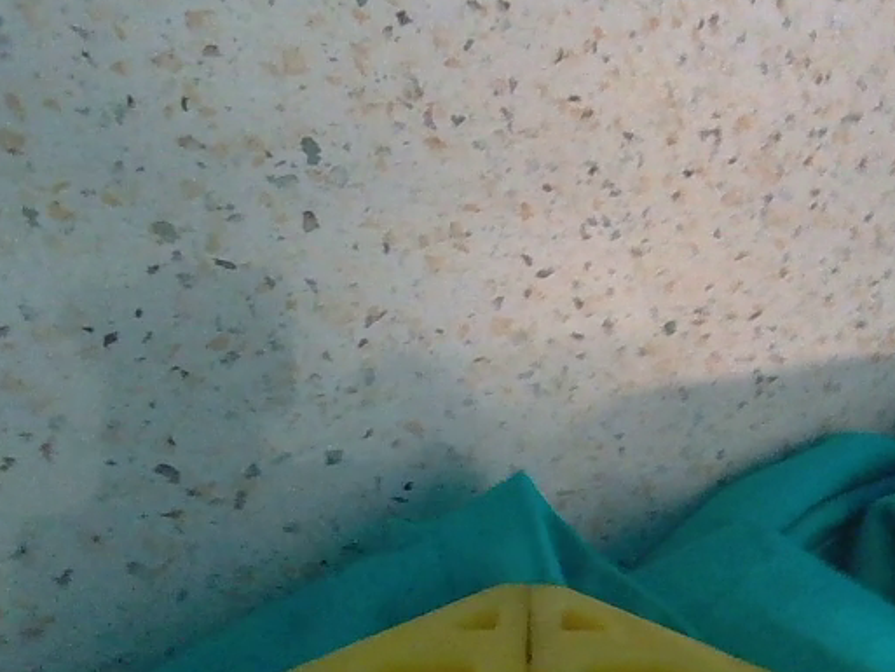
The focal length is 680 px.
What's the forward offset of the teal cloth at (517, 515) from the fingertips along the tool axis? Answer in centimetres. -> 1.5
